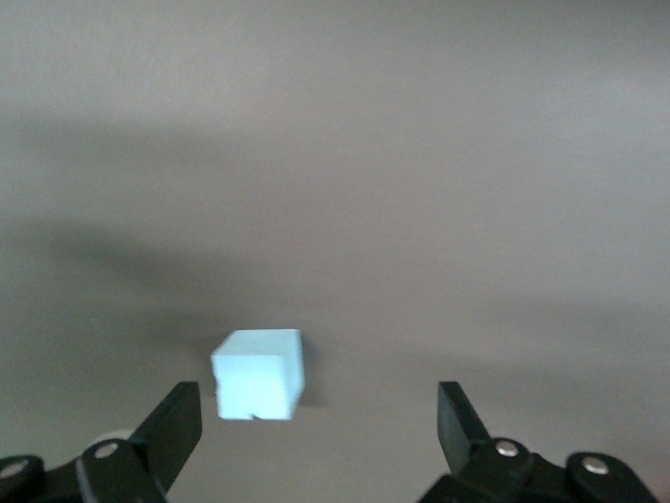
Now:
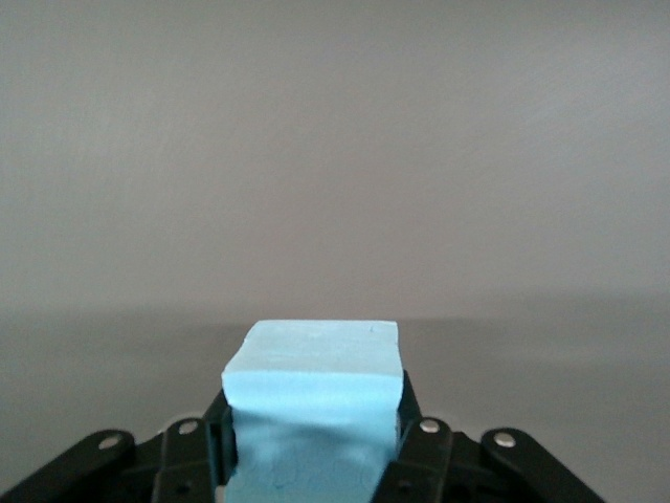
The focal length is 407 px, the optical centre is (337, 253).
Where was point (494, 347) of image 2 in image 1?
[501, 309]
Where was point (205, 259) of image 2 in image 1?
[289, 206]
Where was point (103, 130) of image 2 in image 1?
[223, 92]
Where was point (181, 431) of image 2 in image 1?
on the gripper
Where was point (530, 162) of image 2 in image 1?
[558, 169]
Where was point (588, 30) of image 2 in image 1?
[628, 68]
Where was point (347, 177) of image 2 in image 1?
[410, 159]
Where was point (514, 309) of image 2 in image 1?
[523, 282]
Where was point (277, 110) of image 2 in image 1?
[365, 97]
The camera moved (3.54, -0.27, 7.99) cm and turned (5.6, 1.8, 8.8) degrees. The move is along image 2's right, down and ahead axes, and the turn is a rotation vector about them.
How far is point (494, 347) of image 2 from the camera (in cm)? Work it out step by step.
Same point in image 1: (501, 309)
Lens distortion: small
Without the rotation = (501, 309) rotated by (-5.6, -1.8, -8.8) degrees = (498, 324)
Disparity in y = 324 − 347 = -23 px
Pixels from centre = 324 − 253 = 71 px
Depth = (focal length × move down − pixels from centre × move ahead) ÷ disparity = (407 × (-0.27) − 71 × 7.99) ÷ (-23) = (-109.89 − 567.29) ÷ (-23) = -677.18 ÷ (-23) = 29.4 cm
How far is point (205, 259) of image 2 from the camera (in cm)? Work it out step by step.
Same point in image 1: (289, 206)
Lens distortion: small
Without the rotation = (289, 206) rotated by (-5.6, -1.8, -8.8) degrees = (273, 255)
Disparity in x = 273 − 205 = 68 px
Pixels from centre = 273 − 337 = -64 px
Depth = (focal length × move right − pixels from centre × move ahead) ÷ disparity = (407 × 3.54 − (-64) × 7.99) ÷ 68 = (1440.78 − (-511.36)) ÷ 68 = 1952.14 ÷ 68 = 28.7 cm
